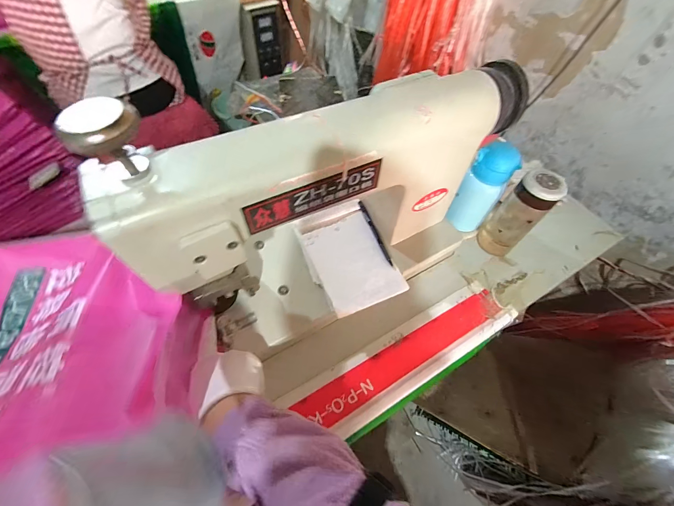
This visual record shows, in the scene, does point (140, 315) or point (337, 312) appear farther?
point (337, 312)

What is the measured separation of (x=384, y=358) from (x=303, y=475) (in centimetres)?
24.8

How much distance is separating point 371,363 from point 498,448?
0.56m

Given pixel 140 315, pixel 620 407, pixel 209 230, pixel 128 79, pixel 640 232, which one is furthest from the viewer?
pixel 128 79

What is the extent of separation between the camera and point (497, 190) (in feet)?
1.68

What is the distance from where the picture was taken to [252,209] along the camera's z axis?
0.29m

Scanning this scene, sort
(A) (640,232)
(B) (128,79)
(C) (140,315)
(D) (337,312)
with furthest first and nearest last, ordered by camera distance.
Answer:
(B) (128,79) → (A) (640,232) → (D) (337,312) → (C) (140,315)

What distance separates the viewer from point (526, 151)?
31.92 inches

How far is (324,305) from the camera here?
0.45m

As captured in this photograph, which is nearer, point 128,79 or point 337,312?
point 337,312

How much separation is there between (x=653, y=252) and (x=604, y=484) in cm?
51.7

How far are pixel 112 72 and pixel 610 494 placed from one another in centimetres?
149.3

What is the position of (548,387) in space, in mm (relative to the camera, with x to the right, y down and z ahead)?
(561, 356, 772)

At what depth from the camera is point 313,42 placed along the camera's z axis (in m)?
1.35

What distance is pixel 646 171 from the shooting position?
640 millimetres

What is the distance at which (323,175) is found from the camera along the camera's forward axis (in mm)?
299

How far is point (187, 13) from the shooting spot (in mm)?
1165

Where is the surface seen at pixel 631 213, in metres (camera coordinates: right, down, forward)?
(0.685, -0.092, 0.678)

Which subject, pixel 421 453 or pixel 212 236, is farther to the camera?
pixel 421 453

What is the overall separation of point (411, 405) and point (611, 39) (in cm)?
111.9

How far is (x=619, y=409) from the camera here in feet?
1.87

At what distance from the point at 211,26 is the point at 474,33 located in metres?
1.10

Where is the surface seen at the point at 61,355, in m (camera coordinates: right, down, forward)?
(-0.277, 0.103, 0.293)
